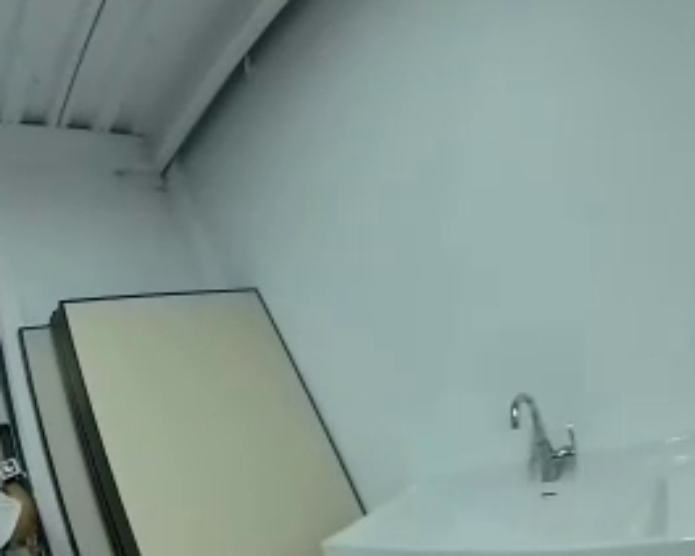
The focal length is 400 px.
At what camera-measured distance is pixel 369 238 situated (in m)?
1.515

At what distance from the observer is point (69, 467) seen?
43.06 inches

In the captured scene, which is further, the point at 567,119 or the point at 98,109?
the point at 98,109

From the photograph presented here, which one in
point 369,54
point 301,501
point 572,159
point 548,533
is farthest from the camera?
point 369,54

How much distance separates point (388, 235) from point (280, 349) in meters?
0.671

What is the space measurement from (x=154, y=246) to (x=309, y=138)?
1.005m

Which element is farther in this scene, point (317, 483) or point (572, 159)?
point (317, 483)

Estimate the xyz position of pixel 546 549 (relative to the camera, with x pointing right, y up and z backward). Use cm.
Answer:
(40.6, -47.4, -63.6)

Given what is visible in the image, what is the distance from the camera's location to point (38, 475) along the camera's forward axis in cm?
106.7

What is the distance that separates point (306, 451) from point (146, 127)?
2.014 m

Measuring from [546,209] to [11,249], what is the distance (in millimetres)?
2054

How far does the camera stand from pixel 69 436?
45.64 inches

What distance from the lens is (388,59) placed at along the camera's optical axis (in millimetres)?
1473

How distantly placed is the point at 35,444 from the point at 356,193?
1587mm

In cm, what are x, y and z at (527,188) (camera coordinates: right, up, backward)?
(52.4, 26.8, -119.6)

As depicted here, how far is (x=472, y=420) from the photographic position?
1253 mm

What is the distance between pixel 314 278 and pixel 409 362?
0.529 m

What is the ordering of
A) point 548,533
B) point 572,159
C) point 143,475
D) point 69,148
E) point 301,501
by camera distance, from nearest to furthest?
point 548,533 → point 143,475 → point 572,159 → point 301,501 → point 69,148

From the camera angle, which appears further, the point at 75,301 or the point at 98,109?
the point at 98,109

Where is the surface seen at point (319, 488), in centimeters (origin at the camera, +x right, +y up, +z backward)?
(-7.6, -79.6, -138.5)

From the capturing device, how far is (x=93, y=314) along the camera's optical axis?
48.04 inches

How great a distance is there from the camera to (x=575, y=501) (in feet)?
2.800

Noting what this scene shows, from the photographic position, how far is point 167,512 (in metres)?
0.961
